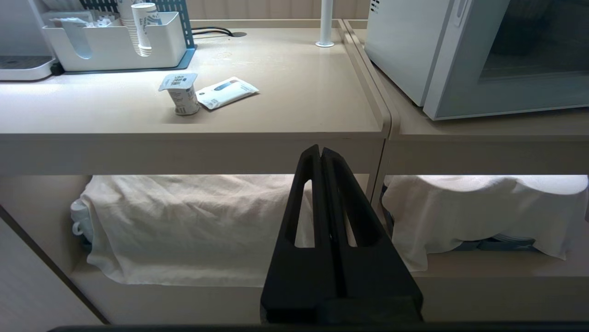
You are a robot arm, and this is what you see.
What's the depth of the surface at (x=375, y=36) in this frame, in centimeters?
Estimated at 72.9 cm.
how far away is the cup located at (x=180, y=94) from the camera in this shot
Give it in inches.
It's 21.2 in away.
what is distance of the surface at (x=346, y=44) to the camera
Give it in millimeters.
Depth: 876 mm.
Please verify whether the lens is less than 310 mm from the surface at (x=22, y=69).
no
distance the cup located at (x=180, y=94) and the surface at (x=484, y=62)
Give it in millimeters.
515 mm
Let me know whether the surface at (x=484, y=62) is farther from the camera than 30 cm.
yes
